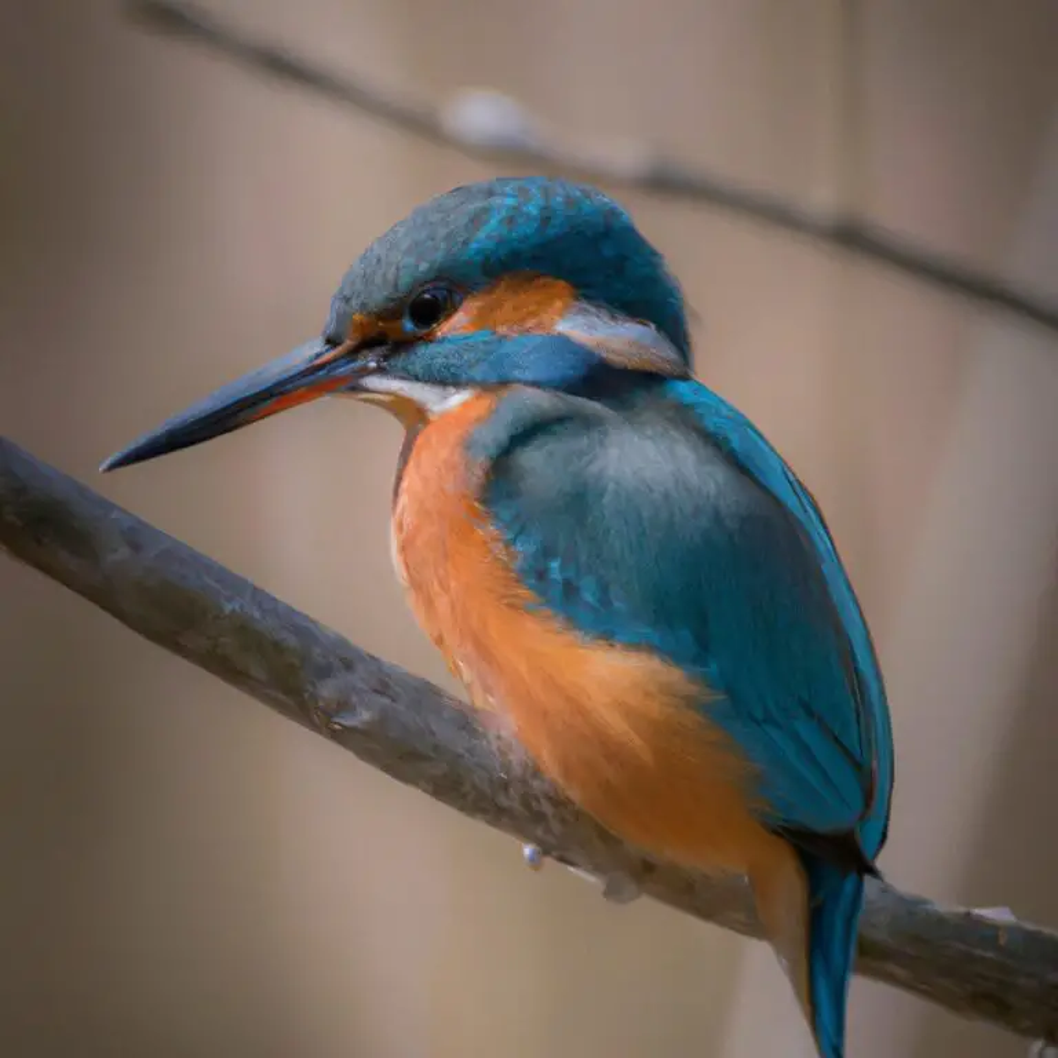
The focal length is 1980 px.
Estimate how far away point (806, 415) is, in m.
0.356
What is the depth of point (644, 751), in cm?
27.0
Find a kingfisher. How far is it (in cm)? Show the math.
Position in the image: (612, 548)
Edges: (398, 225), (839, 1051)
Size in the image = sqrt((839 - 398)**2 + (1051 - 225)**2) = 936 px
Physical size ~ 13.0 cm
Depth = focal length * physical size / size in the image = 1980 * 13.0 / 936 = 27.5 cm
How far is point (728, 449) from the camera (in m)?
0.282
